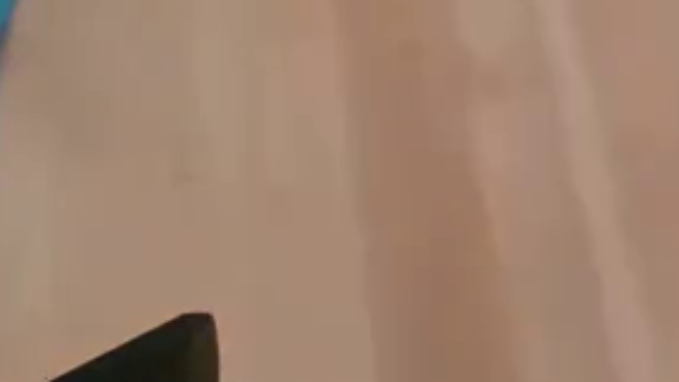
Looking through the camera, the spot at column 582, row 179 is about 0.27 m away.
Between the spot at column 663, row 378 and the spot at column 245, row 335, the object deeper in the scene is the spot at column 245, row 335.
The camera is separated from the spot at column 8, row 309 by 0.35 m.
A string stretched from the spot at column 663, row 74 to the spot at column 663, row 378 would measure 0.11 m.
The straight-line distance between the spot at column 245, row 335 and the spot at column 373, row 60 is 0.12 m.
